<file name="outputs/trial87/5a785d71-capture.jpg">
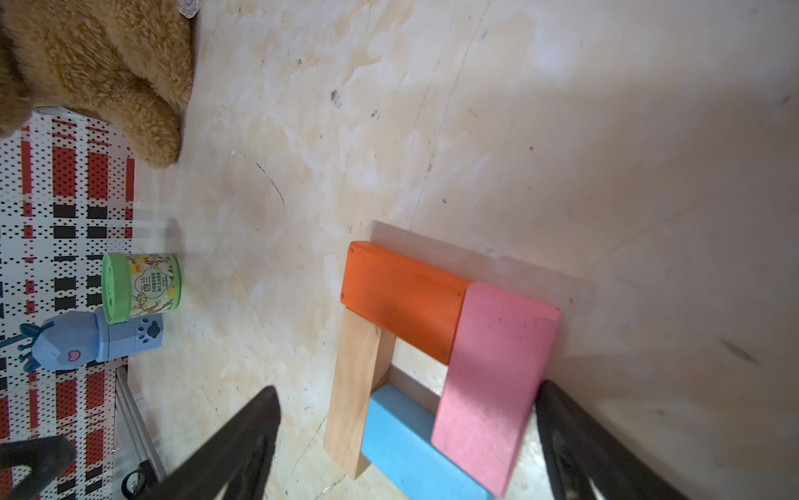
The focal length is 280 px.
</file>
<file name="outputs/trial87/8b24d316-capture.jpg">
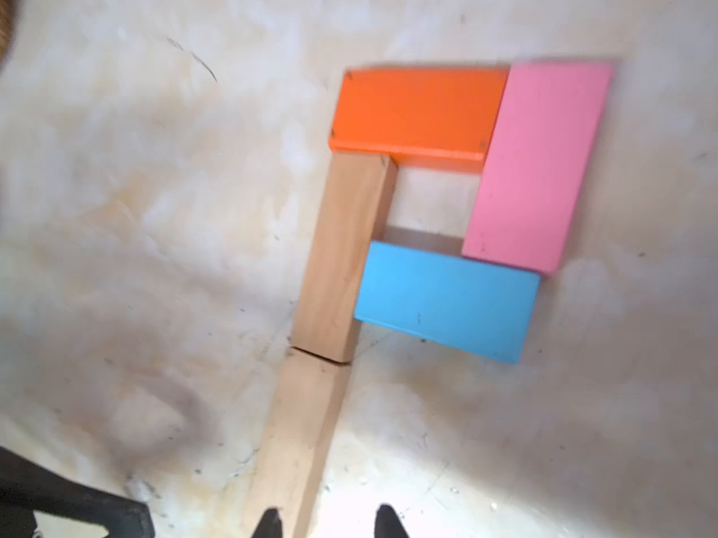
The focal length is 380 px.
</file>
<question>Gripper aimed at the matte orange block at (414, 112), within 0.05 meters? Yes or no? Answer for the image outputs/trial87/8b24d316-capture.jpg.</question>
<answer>no</answer>
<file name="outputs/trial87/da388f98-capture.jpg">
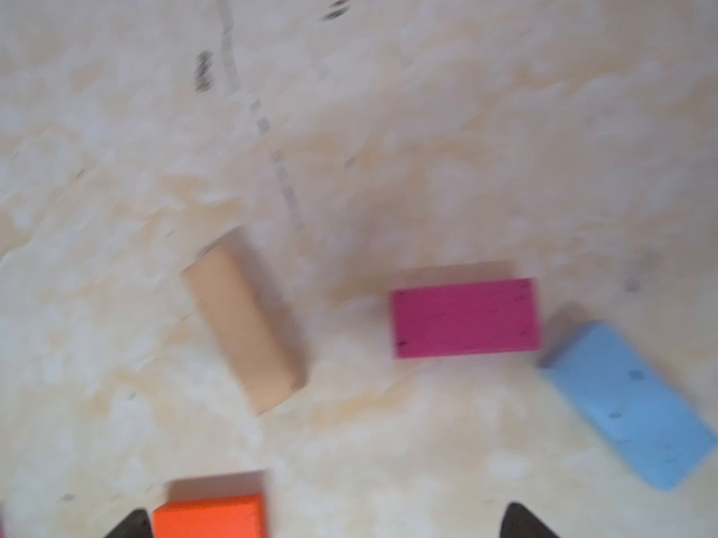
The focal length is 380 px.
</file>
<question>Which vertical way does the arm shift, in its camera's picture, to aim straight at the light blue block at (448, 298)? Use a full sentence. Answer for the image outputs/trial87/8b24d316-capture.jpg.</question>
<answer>Going by the hand-eye camera, the hand must shift toward the light blue block at (448, 298) up.</answer>
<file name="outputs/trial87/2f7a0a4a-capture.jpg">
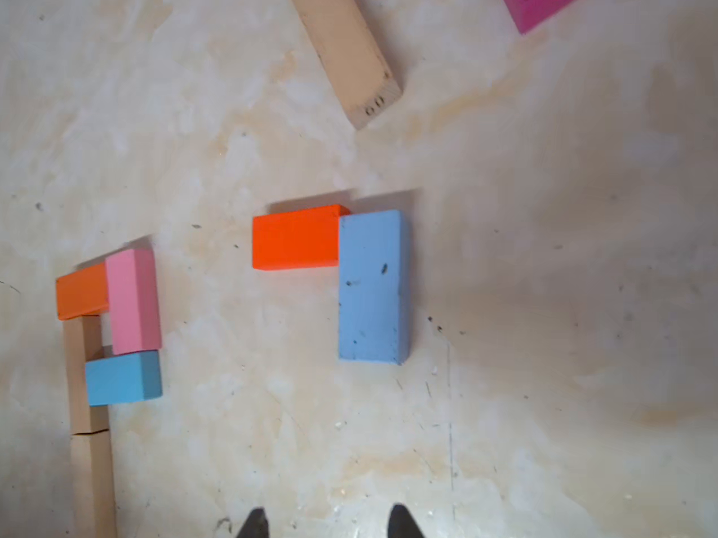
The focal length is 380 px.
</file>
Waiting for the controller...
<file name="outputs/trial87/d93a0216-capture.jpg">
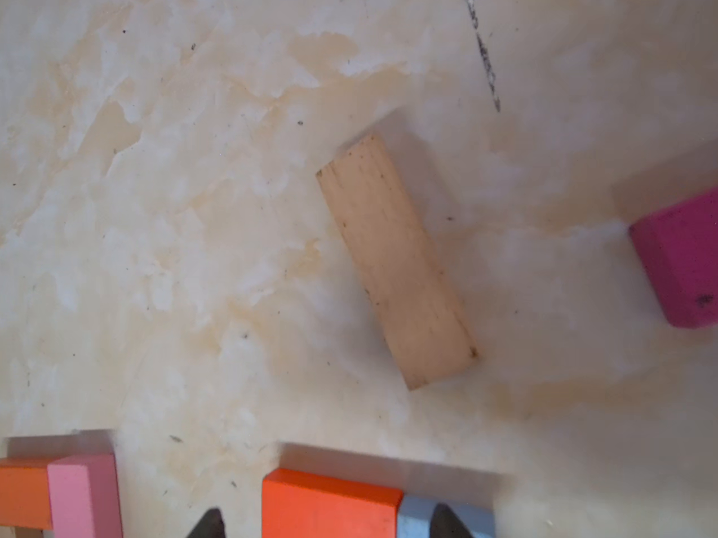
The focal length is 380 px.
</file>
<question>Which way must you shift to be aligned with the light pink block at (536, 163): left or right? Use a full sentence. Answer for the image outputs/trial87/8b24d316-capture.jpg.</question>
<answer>With respect to the fingers, the light pink block at (536, 163) is located on the right.</answer>
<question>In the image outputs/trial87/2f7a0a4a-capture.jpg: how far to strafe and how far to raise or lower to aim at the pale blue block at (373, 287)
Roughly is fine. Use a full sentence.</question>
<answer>Aiming the tool tip at the pale blue block at (373, 287) without moving forward requires 0.02 meters to the right and 0.03 meters up.</answer>
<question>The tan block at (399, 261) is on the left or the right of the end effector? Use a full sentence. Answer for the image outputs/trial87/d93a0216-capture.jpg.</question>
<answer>Relative to the gripper, the tan block at (399, 261) is on the right.</answer>
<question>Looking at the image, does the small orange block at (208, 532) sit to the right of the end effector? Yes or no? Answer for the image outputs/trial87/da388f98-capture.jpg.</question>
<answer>no</answer>
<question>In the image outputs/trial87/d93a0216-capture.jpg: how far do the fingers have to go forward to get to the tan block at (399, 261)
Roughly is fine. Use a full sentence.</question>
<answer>Projected onto the approach axis, the distance from the fingertips to the tan block at (399, 261) comes to 0.05 meters.</answer>
